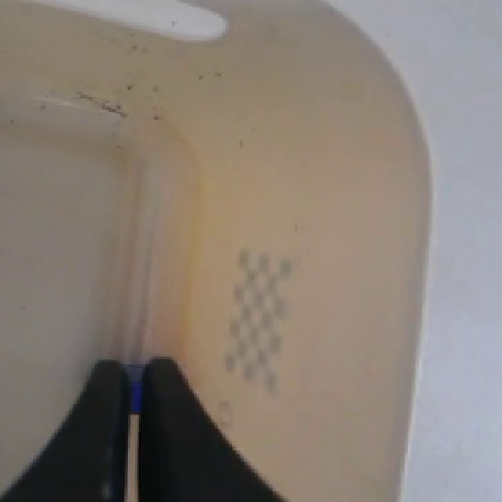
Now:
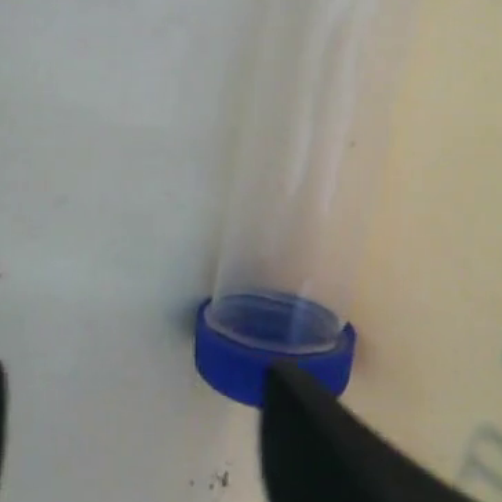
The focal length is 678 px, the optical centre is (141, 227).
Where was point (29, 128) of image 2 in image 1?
[15, 277]
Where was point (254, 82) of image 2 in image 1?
[127, 255]
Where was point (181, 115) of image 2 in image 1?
[91, 271]
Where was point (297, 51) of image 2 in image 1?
[147, 241]
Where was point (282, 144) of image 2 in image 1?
[144, 287]
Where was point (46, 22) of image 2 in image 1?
[26, 228]
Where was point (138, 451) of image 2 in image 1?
hidden
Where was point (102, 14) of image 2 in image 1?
[52, 224]
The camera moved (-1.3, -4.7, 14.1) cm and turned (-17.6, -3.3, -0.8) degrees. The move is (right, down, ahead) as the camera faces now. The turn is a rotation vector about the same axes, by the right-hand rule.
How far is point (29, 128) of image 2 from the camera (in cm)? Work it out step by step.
Match in image 1: (15, 277)
Lens distortion: small
With the camera's turn undone = (15, 277) rotated by (17.6, 3.3, 0.8) degrees = (53, 65)
Parallax in y = 65 − 128 = -63 px
Pixels from centre = 65 − 227 = -162 px
Depth = (focal length × move down − pixels from centre × move ahead) / parallax = (678 × (-4.7) − (-162) × 14.1) / (-63) = (-3186.6 − (-2284.2)) / (-63) = -902.4 / (-63) = 14.3 cm
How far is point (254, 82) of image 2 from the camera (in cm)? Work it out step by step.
Match in image 1: (127, 255)
Lens distortion: small
With the camera's turn undone = (127, 255) rotated by (17.6, 3.3, 0.8) degrees = (168, 42)
Parallax in x = 168 − 254 = -86 px
Pixels from centre = 168 − 141 = 27 px
Depth = (focal length × move right − pixels from centre × move ahead) / parallax = (678 × (-1.3) − 27 × 14.1) / (-86) = (-881.4 − 380.7) / (-86) = -1262.1 / (-86) = 14.7 cm
